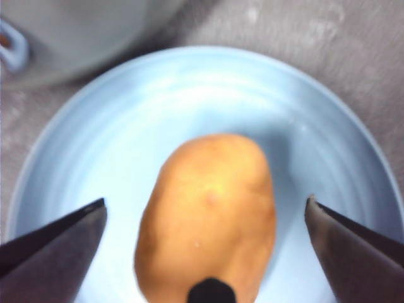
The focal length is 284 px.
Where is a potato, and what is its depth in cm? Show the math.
Pixel: (211, 209)
Endpoints: (142, 218), (275, 218)
Span in pixels = 275 - 142 = 133 px
Real span ≈ 5.6 cm
Depth = focal length * real span / span in pixels = 284 * 5.6 / 133 = 12.0 cm
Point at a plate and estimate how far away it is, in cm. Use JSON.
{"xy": [190, 95], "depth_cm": 17.0}
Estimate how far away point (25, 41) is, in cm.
12.0
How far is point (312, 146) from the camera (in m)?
0.161
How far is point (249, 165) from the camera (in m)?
0.116
